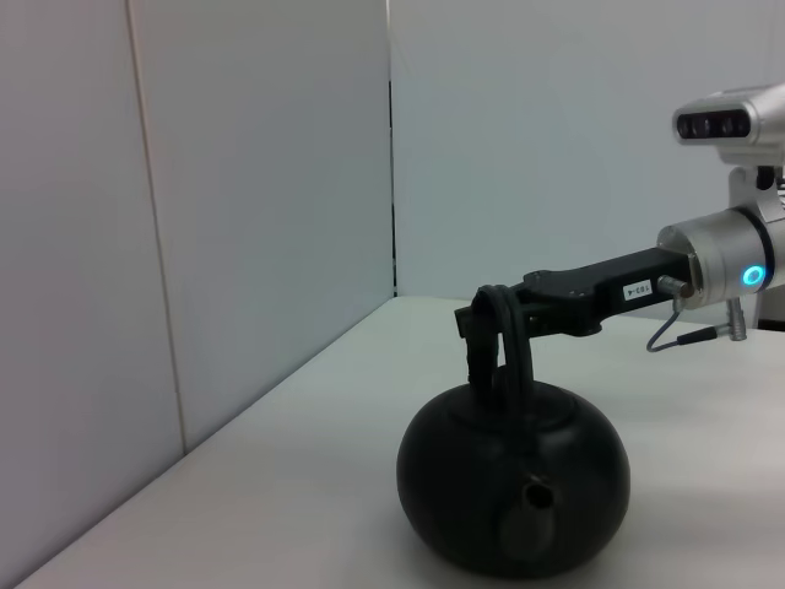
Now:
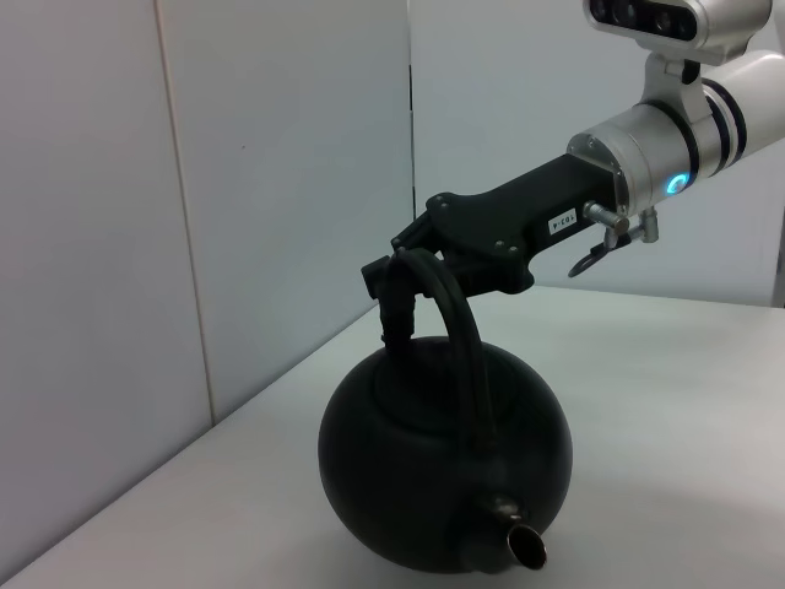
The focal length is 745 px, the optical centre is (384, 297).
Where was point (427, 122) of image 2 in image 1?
[406, 141]
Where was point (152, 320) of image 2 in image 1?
[120, 347]
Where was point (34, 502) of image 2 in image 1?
out of view
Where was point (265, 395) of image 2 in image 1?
[239, 423]
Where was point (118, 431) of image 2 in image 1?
[83, 465]
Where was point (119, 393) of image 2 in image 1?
[84, 425]
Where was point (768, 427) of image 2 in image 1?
[756, 456]
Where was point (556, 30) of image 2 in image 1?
[536, 50]
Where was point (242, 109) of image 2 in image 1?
[217, 127]
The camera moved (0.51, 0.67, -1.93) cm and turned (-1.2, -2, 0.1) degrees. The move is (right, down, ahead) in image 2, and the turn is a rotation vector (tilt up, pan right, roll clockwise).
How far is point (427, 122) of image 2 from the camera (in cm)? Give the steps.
Match in image 1: (406, 141)
Lens distortion: small
Corrected for the turn = (406, 141) rotated by (1.2, 2, -0.1) degrees = (432, 124)
Parallax in x = 432 - 427 = 5 px, too small to triangulate
Depth by eye ~ 87.9 cm
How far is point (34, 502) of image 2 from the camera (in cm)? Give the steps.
Match in image 1: out of view, so can't triangulate
Depth by eye ~ 46.1 cm
